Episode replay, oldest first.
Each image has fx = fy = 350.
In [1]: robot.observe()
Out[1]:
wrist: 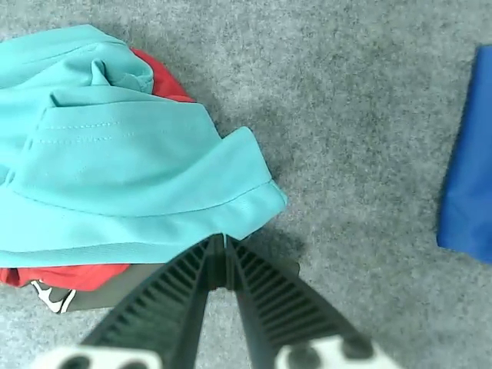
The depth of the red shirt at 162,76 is 22.9 cm.
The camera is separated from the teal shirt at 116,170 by 17.4 cm.
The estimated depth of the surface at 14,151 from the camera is 16.8 cm.
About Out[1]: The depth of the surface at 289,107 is 25.5 cm.
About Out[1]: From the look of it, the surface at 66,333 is 27.4 cm from the camera.
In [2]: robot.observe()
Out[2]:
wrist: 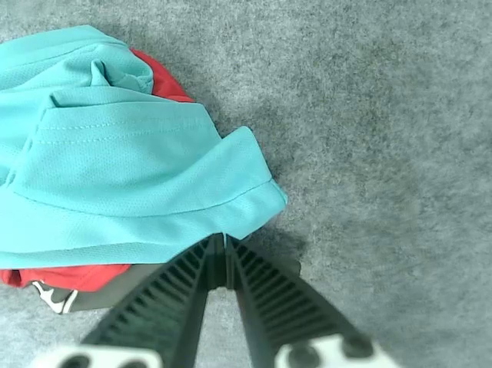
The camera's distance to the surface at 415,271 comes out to 26.2 cm.
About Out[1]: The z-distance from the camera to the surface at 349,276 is 26.4 cm.
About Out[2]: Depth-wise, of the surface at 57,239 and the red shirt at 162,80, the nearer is the surface at 57,239.
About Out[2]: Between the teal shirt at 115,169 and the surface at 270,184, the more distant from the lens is the surface at 270,184.
